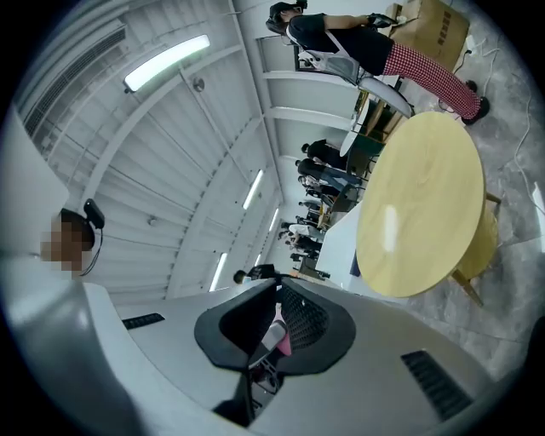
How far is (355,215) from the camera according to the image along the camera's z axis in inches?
39.87

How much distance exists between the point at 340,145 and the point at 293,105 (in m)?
1.45

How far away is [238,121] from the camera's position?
2.14 m

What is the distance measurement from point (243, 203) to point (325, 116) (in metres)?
2.59

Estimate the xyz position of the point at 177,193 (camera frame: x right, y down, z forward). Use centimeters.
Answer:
(-138.2, -30.5, 154.0)

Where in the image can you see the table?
(421, 205)

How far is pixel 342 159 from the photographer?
7.513 ft

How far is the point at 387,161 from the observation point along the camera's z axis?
396 mm

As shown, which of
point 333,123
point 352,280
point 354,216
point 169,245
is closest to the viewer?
point 352,280

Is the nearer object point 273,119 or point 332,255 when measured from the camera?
point 332,255

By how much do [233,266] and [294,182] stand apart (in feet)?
10.42

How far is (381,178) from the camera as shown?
43.1 centimetres

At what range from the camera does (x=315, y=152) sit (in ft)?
7.91

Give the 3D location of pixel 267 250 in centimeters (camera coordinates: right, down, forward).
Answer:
(-23.7, 107.7, 380.9)

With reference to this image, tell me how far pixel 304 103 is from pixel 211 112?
1.87 meters

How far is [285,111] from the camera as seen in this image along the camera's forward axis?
2.39m

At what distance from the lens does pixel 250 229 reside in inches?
149.72

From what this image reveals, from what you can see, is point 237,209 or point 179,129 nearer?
point 179,129
